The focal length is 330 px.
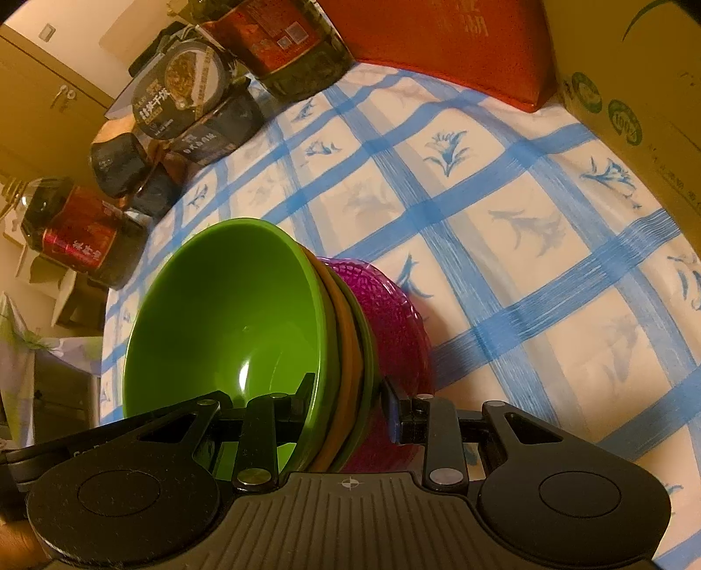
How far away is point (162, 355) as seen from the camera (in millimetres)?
168

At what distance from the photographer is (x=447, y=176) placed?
274mm

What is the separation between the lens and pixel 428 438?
7.3 centimetres

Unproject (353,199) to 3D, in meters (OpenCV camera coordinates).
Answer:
(0.003, -0.104, 0.318)

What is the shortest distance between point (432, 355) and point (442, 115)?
9.82 inches

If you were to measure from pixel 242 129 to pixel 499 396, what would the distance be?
20.00 inches

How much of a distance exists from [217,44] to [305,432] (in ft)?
1.736

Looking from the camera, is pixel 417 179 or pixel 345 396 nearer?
pixel 345 396

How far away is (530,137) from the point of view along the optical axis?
0.793 feet

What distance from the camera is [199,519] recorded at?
42 millimetres

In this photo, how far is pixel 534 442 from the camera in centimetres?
7.0

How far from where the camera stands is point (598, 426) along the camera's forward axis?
0.157 meters

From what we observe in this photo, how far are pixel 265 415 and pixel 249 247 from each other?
97mm

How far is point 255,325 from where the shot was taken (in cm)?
18.5

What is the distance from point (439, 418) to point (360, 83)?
46.2 cm

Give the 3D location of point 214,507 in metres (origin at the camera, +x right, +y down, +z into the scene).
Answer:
(-0.024, 0.036, 0.046)

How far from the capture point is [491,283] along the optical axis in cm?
22.6

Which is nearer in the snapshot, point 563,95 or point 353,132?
point 563,95

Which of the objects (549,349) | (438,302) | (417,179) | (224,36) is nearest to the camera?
(549,349)

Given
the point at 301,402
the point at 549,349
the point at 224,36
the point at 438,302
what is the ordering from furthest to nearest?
1. the point at 224,36
2. the point at 438,302
3. the point at 549,349
4. the point at 301,402

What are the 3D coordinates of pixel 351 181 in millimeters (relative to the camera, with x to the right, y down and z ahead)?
(1, -128, 329)

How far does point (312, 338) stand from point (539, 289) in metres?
0.161

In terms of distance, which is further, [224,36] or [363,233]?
[224,36]
